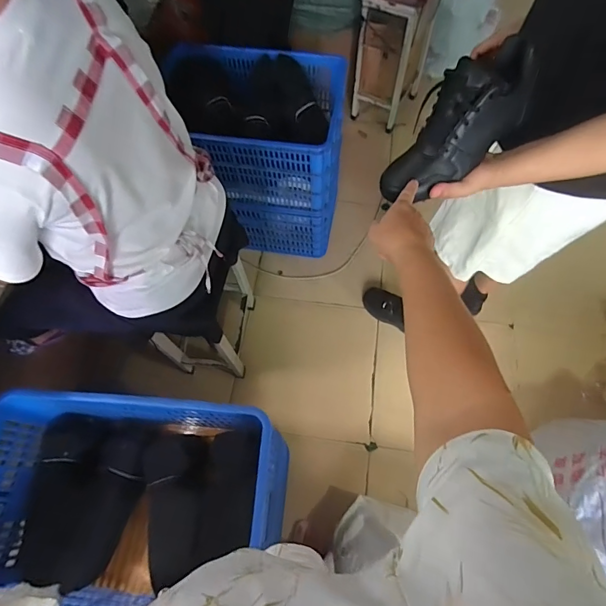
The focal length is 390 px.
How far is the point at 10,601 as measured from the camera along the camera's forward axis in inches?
16.11

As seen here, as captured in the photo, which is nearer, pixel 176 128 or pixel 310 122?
pixel 176 128

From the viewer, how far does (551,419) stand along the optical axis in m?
1.333

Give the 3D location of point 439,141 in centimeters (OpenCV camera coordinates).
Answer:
(19.6, -23.1, 56.2)

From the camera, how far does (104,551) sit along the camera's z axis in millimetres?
845

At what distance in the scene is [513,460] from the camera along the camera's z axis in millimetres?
266

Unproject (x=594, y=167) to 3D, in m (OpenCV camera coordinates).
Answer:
(0.409, -0.190, 0.549)

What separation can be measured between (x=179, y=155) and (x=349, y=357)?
1.002 meters

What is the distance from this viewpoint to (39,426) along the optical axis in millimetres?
926

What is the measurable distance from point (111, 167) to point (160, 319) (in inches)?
16.28

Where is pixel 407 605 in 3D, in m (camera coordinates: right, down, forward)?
(0.057, 0.165, 0.213)

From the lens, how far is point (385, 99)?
170.4 centimetres

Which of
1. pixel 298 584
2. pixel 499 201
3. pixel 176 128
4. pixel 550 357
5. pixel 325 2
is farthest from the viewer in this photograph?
pixel 325 2

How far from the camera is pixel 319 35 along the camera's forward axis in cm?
169.2

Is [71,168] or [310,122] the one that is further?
[310,122]

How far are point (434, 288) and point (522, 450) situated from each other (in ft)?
0.600

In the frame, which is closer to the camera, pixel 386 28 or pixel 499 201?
pixel 499 201

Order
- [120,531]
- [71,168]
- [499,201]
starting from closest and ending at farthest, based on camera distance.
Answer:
[71,168] < [499,201] < [120,531]

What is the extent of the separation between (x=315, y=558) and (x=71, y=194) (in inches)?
21.96

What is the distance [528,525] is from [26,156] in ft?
1.937

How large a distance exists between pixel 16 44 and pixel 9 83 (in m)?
0.043

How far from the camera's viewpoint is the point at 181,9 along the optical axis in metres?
1.734

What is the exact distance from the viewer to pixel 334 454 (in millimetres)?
1406
